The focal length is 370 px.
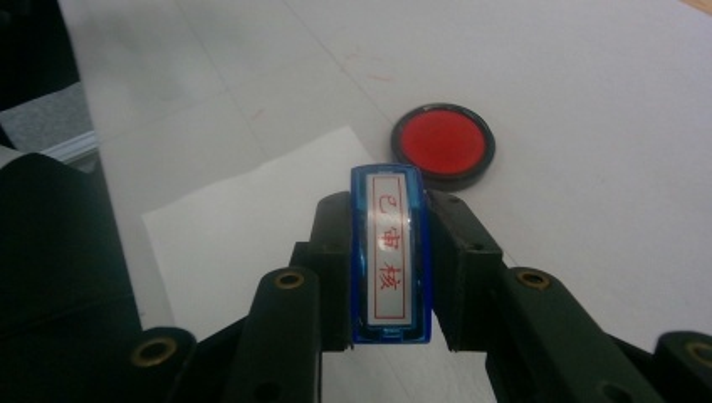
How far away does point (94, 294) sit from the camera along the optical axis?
0.233 metres

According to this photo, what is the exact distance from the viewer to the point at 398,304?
3.53 inches

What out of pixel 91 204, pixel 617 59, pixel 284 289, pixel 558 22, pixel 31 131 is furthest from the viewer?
pixel 31 131

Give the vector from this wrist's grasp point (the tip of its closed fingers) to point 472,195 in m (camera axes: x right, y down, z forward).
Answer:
(0.067, -0.012, 0.122)

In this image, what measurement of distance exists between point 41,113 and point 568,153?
5.471ft

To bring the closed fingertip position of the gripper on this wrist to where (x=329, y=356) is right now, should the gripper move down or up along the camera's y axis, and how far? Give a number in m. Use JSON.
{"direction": "down", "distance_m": 0.072}

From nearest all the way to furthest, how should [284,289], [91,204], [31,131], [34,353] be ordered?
[284,289]
[34,353]
[91,204]
[31,131]

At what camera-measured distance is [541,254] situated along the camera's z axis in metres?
0.210

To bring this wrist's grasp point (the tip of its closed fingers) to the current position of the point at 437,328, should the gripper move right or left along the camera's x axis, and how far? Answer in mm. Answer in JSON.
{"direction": "right", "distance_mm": 35}

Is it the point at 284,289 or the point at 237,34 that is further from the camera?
the point at 237,34

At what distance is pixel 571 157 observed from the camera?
0.806 feet

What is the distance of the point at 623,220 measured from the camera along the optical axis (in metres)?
0.219

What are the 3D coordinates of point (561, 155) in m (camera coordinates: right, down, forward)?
(0.141, -0.032, 0.247)

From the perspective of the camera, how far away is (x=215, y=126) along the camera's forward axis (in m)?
0.279

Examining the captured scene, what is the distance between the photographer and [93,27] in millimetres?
355

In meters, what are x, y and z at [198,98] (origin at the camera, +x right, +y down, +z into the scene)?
(-0.127, -0.085, 0.296)

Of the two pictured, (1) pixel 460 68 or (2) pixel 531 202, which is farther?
(1) pixel 460 68

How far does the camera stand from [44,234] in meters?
0.258

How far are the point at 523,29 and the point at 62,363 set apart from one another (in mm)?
416

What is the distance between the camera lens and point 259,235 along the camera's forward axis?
227 millimetres

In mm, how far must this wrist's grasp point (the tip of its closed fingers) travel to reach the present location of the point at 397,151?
136

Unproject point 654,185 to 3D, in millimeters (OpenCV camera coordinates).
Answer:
(191, -11, 230)

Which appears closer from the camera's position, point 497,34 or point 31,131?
point 497,34

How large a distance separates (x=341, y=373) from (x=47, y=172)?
287 mm

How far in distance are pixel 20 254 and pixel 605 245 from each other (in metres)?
0.379

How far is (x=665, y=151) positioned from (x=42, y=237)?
436mm

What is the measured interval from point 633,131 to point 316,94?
23.2 centimetres
